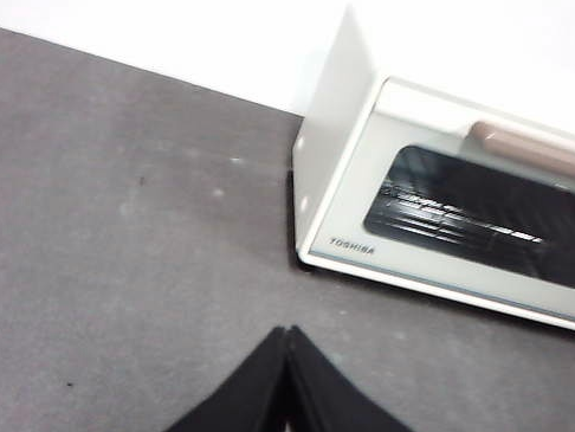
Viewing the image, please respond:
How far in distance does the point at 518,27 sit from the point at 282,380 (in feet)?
2.32

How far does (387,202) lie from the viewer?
0.44 metres

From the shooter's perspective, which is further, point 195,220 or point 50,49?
point 50,49

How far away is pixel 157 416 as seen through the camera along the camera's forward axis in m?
0.33

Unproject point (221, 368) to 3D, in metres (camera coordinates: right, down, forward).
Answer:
(-0.046, 0.106, 0.370)

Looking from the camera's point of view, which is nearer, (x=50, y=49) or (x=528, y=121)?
(x=528, y=121)

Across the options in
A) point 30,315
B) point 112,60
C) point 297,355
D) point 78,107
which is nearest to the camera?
point 297,355

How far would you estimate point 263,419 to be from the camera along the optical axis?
0.09 metres

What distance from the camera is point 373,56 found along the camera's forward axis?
412 mm

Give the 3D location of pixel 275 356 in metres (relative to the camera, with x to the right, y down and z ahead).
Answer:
(-0.003, 0.029, 0.110)

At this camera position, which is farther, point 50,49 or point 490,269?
point 50,49

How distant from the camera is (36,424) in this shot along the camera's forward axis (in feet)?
0.97

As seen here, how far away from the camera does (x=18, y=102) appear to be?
1.816 ft

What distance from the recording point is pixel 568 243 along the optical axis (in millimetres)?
462

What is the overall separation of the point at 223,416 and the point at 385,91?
330 mm

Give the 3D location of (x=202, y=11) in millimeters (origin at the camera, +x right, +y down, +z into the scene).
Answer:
(-104, -253, 675)

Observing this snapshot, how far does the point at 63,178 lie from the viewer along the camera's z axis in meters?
0.48

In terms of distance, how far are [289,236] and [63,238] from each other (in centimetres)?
20.6

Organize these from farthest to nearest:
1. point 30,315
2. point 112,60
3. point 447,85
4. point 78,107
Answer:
point 112,60 > point 78,107 > point 447,85 > point 30,315

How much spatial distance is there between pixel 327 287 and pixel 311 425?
39.7 centimetres

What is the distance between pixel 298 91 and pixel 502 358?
0.43 m

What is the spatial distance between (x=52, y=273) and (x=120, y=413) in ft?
0.41

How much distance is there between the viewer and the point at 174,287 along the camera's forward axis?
1.370 ft
